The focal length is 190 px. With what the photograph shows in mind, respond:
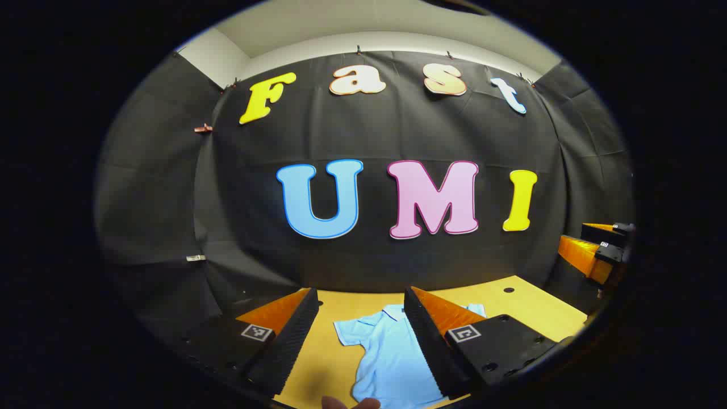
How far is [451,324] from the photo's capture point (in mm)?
77

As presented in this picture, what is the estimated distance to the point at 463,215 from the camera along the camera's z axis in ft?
2.041

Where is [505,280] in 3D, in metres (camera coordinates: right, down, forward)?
(0.669, 0.379, 0.585)

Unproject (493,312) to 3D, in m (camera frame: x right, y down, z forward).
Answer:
(0.441, 0.395, 0.393)

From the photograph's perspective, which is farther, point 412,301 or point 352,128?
point 352,128

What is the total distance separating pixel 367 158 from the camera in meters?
0.647

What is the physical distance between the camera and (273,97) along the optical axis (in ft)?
2.106

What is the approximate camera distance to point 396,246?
2.207 ft

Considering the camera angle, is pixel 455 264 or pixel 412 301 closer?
pixel 412 301

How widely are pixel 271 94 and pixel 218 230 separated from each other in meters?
0.781

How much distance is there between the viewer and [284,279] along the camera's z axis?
755mm

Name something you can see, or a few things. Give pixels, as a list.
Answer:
- table (511,301)
- pale blue shirt (392,357)

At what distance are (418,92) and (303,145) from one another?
1.935ft

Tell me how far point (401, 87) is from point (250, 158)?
2.527 ft

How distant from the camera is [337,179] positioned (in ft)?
2.141

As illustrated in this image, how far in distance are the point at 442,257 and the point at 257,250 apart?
2.619 feet

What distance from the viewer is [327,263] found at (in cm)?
72.8

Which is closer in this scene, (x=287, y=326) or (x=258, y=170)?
(x=287, y=326)
